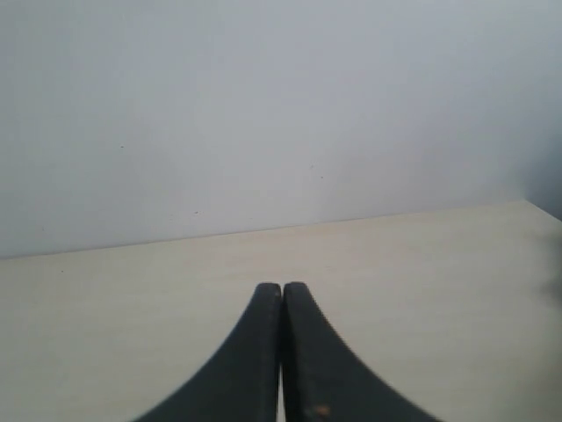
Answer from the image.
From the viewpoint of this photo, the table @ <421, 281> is 542 millimeters away.
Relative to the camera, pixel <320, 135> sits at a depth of 672 millimeters.
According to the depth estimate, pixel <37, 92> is 623 millimeters from the camera.
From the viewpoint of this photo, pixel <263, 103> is 646 millimeters away.
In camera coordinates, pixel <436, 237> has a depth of 647 millimeters.
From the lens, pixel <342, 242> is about 656 millimeters away.
